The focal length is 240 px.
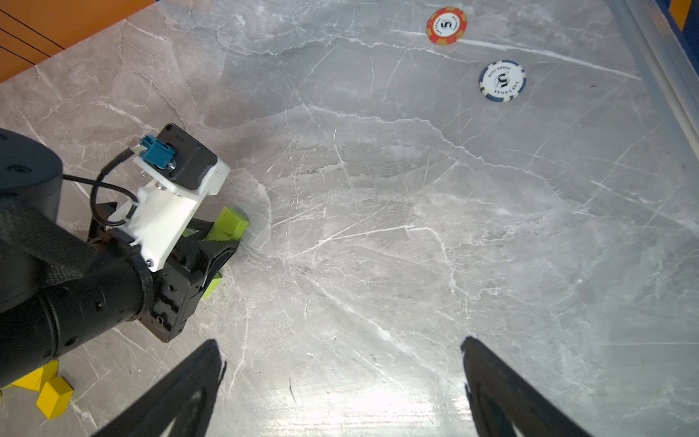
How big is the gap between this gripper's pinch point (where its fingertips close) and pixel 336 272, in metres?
0.16

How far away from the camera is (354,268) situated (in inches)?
9.92

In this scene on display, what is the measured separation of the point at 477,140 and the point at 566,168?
7.7cm

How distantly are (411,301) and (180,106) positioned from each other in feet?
1.26

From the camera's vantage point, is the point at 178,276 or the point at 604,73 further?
the point at 604,73

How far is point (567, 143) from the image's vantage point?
0.22 metres

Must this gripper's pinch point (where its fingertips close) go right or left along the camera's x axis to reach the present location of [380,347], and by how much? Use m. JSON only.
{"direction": "right", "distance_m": 0.036}

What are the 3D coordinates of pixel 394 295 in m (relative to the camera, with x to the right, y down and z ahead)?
(0.052, 0.074, 0.238)

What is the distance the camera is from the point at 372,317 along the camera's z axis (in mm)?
241

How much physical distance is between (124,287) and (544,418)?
0.761 ft

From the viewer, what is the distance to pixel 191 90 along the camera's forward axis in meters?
0.35

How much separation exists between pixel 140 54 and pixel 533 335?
60.9 cm

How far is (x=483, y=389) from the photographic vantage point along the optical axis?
0.08 m

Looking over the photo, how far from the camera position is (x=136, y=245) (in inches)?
7.24

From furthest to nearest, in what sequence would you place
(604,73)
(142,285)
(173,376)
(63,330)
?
1. (604,73)
2. (142,285)
3. (63,330)
4. (173,376)

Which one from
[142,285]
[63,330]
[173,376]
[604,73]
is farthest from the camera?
[604,73]

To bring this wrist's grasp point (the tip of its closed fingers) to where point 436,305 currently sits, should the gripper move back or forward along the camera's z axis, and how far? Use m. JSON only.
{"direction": "forward", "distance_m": 0.133}

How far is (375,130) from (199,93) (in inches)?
10.11

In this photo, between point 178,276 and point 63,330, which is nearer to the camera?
point 63,330

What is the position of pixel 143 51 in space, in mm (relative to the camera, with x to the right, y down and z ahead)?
(-313, -238, 384)

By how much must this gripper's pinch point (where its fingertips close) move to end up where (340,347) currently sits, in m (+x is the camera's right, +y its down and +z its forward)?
(-0.002, 0.073, 0.149)

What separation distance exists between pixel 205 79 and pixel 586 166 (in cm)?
44.7

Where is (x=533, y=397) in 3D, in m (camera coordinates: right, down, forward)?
(0.051, 0.045, 0.064)

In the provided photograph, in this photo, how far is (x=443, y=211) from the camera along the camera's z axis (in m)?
0.24

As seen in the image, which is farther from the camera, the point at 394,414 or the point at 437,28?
the point at 437,28

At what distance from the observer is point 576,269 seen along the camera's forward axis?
0.21 meters

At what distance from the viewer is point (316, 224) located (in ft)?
0.88
